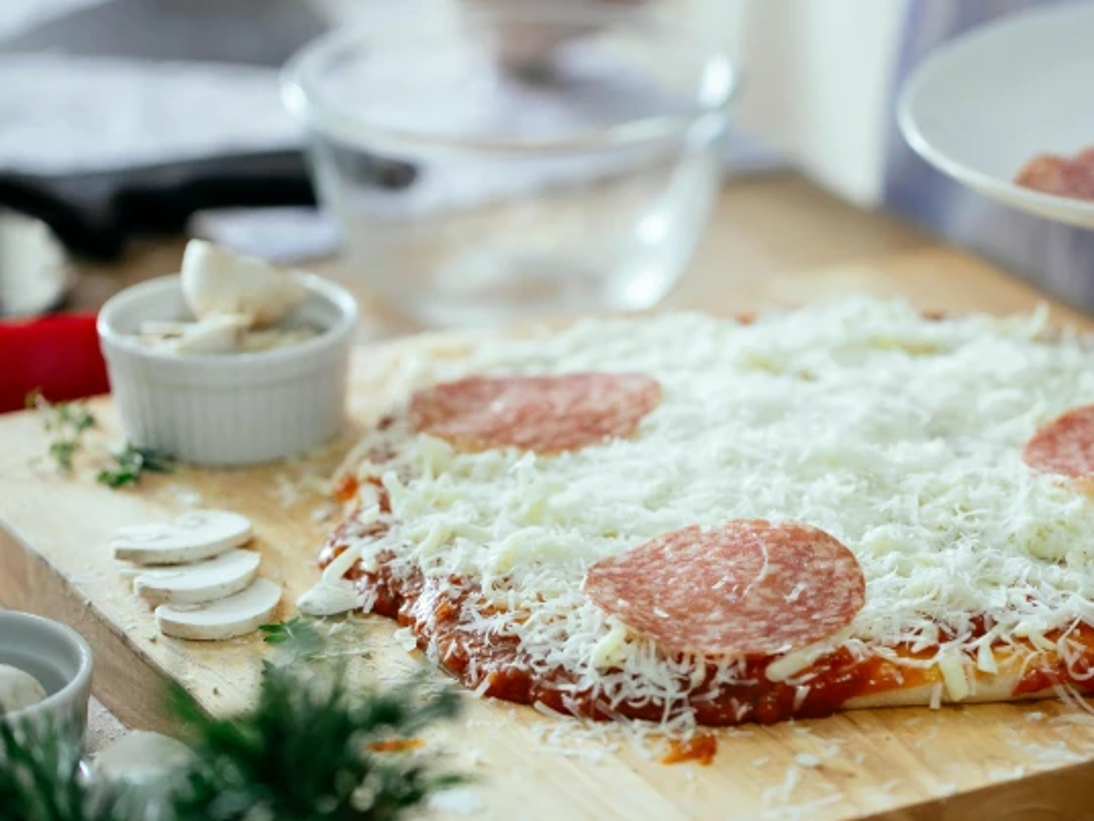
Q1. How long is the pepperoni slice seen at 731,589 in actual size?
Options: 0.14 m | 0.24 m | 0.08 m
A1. 0.08 m

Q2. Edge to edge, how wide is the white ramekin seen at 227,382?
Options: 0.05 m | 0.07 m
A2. 0.07 m

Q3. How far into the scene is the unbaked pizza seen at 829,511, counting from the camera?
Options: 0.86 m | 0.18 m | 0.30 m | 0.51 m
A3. 0.86 m

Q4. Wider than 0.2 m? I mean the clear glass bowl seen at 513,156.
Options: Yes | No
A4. No

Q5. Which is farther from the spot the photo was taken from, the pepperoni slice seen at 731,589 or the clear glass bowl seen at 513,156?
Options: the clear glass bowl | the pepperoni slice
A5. the clear glass bowl

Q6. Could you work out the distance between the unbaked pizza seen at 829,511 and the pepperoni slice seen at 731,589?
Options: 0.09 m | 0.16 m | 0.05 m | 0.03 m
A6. 0.05 m

